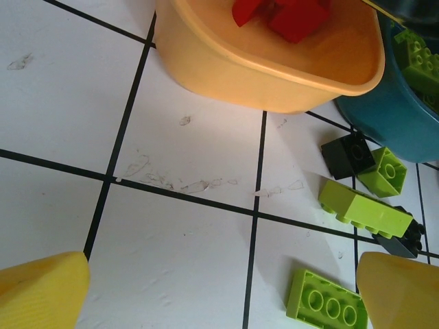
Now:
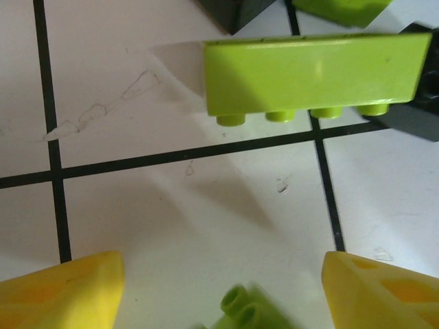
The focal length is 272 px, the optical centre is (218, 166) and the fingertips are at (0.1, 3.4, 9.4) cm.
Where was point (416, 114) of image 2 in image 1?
[397, 243]
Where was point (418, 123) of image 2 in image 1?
[394, 246]
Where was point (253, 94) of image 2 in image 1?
[355, 213]
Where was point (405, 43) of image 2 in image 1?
[406, 217]
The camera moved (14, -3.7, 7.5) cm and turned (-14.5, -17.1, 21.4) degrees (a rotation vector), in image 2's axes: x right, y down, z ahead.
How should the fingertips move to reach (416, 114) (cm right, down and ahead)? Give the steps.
In image 1: (397, 243)
Lens distortion: small
Without the rotation = (397, 243) rotated by (14.5, 17.1, -21.4) degrees = (552, 77)
Parallax in x = 552 - 416 = 136 px
Pixels from centre = 552 - 218 = 334 px
Depth = (focal length * move right - pixels from centre * move ahead) / parallax = (272 * 14 - 334 * 7.5) / 136 = (3808 - 2505) / 136 = 1303 / 136 = 9.6 cm
Right of the camera = (x - centre x) * depth / focal length = (416 - 218) * 9.6 / 272 = 7.0 cm
Down from the camera = (y - centre y) * depth / focal length = (114 - 166) * 9.6 / 272 = -1.8 cm
From the fingertips = (right, down, depth) - fingertips = (7.0, -1.8, 9.6) - (0.1, 3.4, 9.4) = (6.9, -5.2, 0.2) cm
Would closing now pinch that exact spot? no
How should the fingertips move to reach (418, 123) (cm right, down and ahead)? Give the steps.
In image 1: (394, 246)
Lens distortion: small
Without the rotation = (394, 246) rotated by (14.5, 17.1, -21.4) degrees = (547, 82)
Parallax in x = 547 - 418 = 129 px
Pixels from centre = 547 - 218 = 329 px
Depth = (focal length * move right - pixels from centre * move ahead) / parallax = (272 * 14 - 329 * 7.5) / 129 = (3808 - 2467.5) / 129 = 1340.5 / 129 = 10.4 cm
Right of the camera = (x - centre x) * depth / focal length = (418 - 218) * 10.4 / 272 = 7.6 cm
Down from the camera = (y - centre y) * depth / focal length = (123 - 166) * 10.4 / 272 = -1.6 cm
From the fingertips = (right, down, depth) - fingertips = (7.6, -1.6, 10.4) - (0.1, 3.4, 9.4) = (7.5, -5.0, 1.0) cm
Would closing now pinch that exact spot? no
